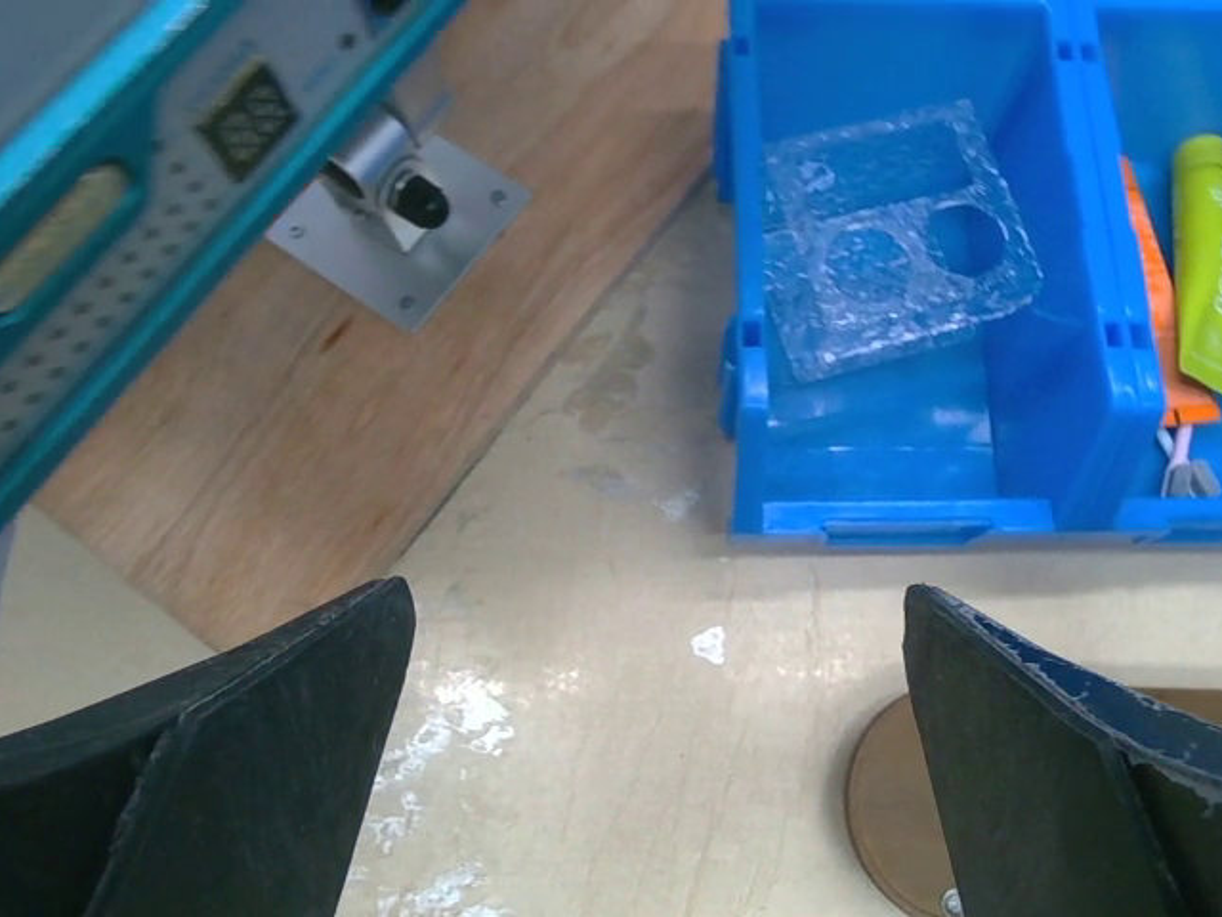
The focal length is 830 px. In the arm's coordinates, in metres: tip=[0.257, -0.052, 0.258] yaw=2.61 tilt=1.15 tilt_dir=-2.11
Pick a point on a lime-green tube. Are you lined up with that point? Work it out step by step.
Lime-green tube: pixel (1205, 176)
Spot straight below the gripper: (664, 679)
Gap right in the image ≈ 0.283 m
Gap up in the image ≈ 0.258 m
Image right, in the arm's axes = (cos(yaw), sin(yaw)) = (cos(2.61), sin(2.61)) = (-0.862, 0.507)
Image up, in the arm's axes = (-sin(yaw), cos(yaw)) = (-0.507, -0.862)
Move = gap right * image right + gap up * image up = 0.283 * (-0.862, 0.507) + 0.258 * (-0.507, -0.862) = (-0.375, -0.079) m
Target = tip + move = (0.257, -0.052) + (-0.375, -0.079) = (-0.118, -0.131) m
Distance to move = sqrt((-0.375)^2 + (-0.079)^2) = 0.383 m
Lined up (within 0.02 m)? 0.383 >= 0.02, so no
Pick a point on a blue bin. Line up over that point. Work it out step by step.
Blue bin: pixel (980, 440)
Spot straight below the gripper: (664, 679)
Gap right in the image ≈ 0.160 m
Gap up in the image ≈ 0.120 m
Image right, in the arm's axes = (cos(yaw), sin(yaw)) = (cos(2.61), sin(2.61)) = (-0.862, 0.507)
Image up, in the arm's axes = (-sin(yaw), cos(yaw)) = (-0.507, -0.862)
Move = gap right * image right + gap up * image up = 0.160 * (-0.862, 0.507) + 0.120 * (-0.507, -0.862) = (-0.199, -0.022) m
Target = tip + move = (0.257, -0.052) + (-0.199, -0.022) = (0.058, -0.074) m
Distance to move = sqrt((-0.199)^2 + (-0.022)^2) = 0.200 m
Already lined up (within 0.02 m)? 0.200 >= 0.02, so no
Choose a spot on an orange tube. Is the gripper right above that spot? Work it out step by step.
Orange tube: pixel (1188, 402)
Spot straight below the gripper: (664, 679)
Gap right in the image ≈ 0.261 m
Gap up in the image ≈ 0.135 m
Image right, in the arm's axes = (cos(yaw), sin(yaw)) = (cos(2.61), sin(2.61)) = (-0.862, 0.507)
Image up, in the arm's axes = (-sin(yaw), cos(yaw)) = (-0.507, -0.862)
Move = gap right * image right + gap up * image up = 0.261 * (-0.862, 0.507) + 0.135 * (-0.507, -0.862) = (-0.293, 0.016) m
Target = tip + move = (0.257, -0.052) + (-0.293, 0.016) = (-0.036, -0.036) m
Distance to move = sqrt((-0.293)^2 + 0.016^2) = 0.293 m
Lined up (within 0.02 m)? 0.293 >= 0.02, so no
